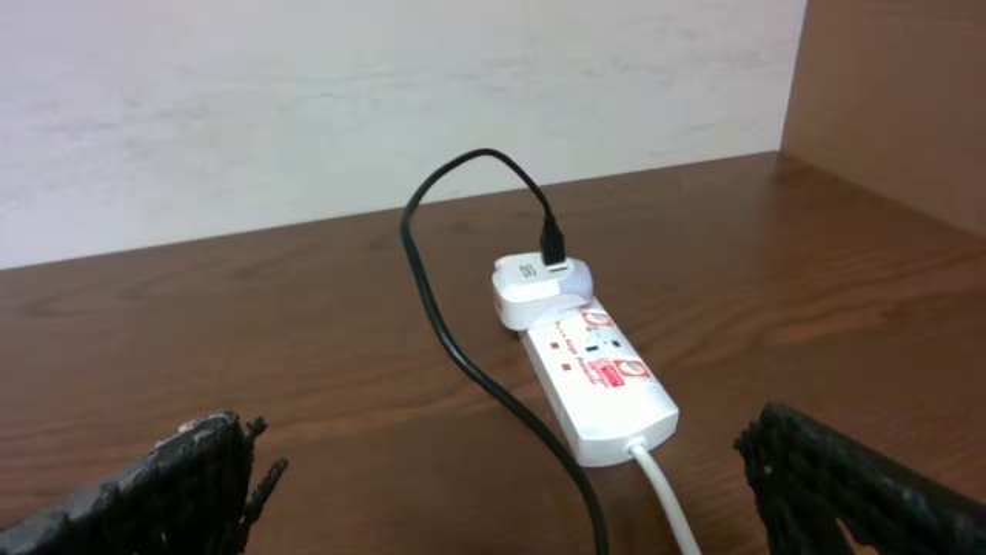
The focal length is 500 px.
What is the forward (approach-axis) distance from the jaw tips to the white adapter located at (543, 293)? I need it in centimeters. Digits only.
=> 23.3
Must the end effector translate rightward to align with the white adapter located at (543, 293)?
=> yes
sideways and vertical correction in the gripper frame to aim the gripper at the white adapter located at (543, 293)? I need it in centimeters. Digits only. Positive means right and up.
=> 3.5, -8.2
